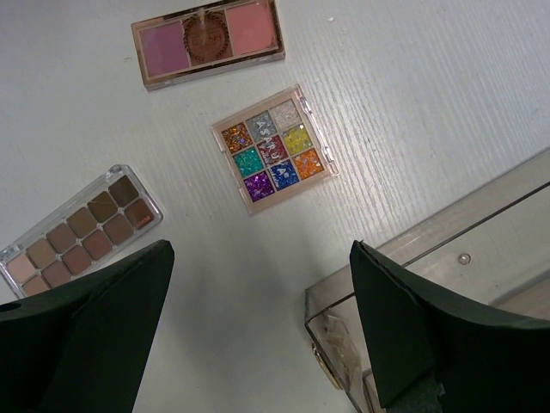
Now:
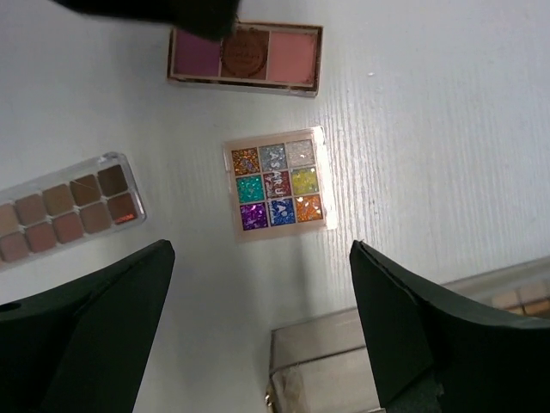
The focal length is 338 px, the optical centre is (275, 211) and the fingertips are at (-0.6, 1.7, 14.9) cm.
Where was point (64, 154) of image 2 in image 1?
[76, 180]
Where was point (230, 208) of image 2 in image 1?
[235, 185]
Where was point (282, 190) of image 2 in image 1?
[278, 154]
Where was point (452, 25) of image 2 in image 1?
out of view
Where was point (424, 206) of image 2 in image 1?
[420, 130]
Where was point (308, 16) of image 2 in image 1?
out of view
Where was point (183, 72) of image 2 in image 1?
[157, 73]
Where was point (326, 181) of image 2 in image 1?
[318, 133]
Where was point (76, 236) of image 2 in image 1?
[106, 250]
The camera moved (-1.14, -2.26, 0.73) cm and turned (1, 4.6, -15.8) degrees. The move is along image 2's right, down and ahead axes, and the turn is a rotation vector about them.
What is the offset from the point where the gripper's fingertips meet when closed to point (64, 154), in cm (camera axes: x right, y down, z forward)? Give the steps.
In image 1: (76, 180)
Lens distortion: small
With the camera's turn undone = (76, 180) rotated by (-1, -4.6, 15.8) degrees = (55, 125)
Parallax in y = 125 - 154 = -29 px
Pixels from centre = 125 - 211 = -86 px
Depth = (focal length * move down - pixels from centre * move ahead) / parallax = (338 * (-2.26) - (-86) * 0.73) / (-29) = (-763.88 - (-62.78)) / (-29) = -701.1 / (-29) = 24.2 cm
Right of the camera: about -15.3 cm
Down from the camera: about -4.1 cm
From the fingertips = (right, down, depth) - fingertips = (-15.3, -4.1, 24.2) - (-0.6, 1.7, 14.9) = (-14.7, -5.8, 9.3) cm
If I closed now, would that point be between the fingertips? no
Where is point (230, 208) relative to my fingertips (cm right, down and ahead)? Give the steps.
In image 1: (235, 185)
Lens distortion: small
With the camera's turn undone = (235, 185) rotated by (-1, -4.6, 15.8) degrees = (216, 177)
Parallax in y = 177 - 208 = -31 px
Pixels from centre = 177 - 211 = -34 px
Depth = (focal length * move down - pixels from centre * move ahead) / parallax = (338 * (-2.26) - (-34) * 0.73) / (-31) = (-763.88 - (-24.82)) / (-31) = -739.06 / (-31) = 23.8 cm
Right of the camera = (x - centre x) * depth / focal length = (230 - 275) * 23.8 / 338 = -3.2 cm
Down from the camera = (y - centre y) * depth / focal length = (208 - 211) * 23.8 / 338 = -0.2 cm
From the fingertips = (right, down, depth) - fingertips = (-3.2, -0.2, 23.8) - (-0.6, 1.7, 14.9) = (-2.6, -1.9, 8.9) cm
If I closed now, would that point be between the fingertips? no
